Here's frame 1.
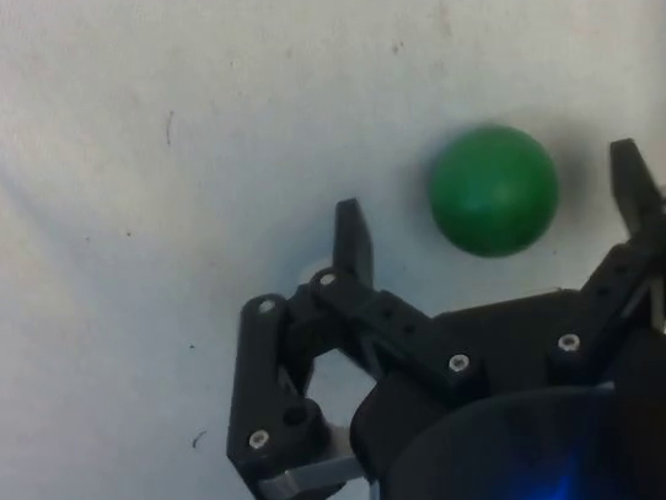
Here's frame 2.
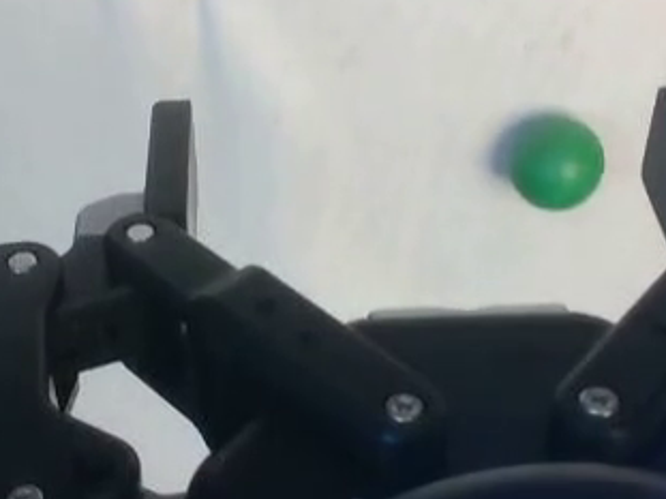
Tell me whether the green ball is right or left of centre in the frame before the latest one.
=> right
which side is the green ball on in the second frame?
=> right
